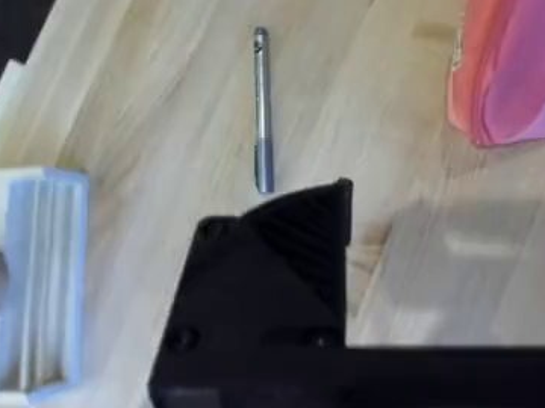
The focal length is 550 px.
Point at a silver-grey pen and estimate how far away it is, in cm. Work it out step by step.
Pixel: (262, 71)
Edge pixels: (262, 27), (264, 192)
Apparent size = √((264 − 262)² + (192 − 27)²) = 165 px
Actual size ≈ 14.2 cm
Depth = focal length × actual size ÷ apparent size = 550 × 14.2 ÷ 165 = 47.3 cm
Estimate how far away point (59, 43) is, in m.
0.546
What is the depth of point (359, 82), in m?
0.446
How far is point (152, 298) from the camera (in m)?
0.466
